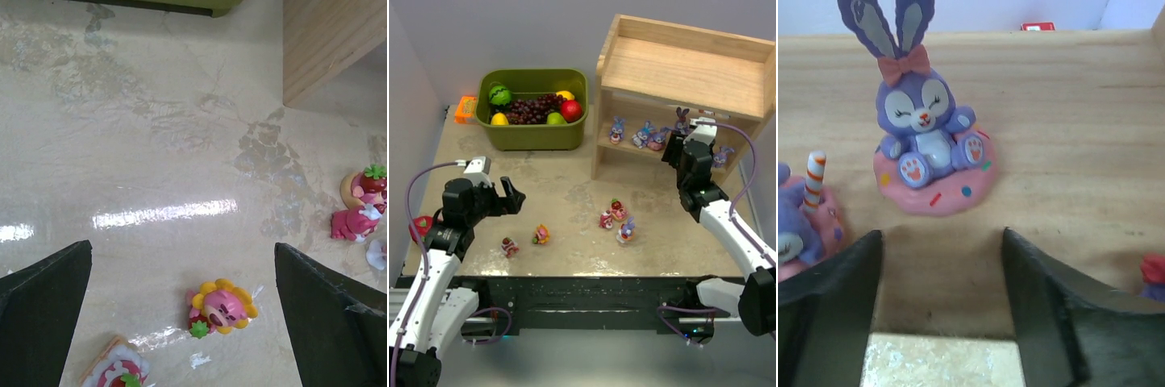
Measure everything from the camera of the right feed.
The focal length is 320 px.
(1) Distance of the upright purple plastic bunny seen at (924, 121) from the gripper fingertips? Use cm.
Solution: 5 cm
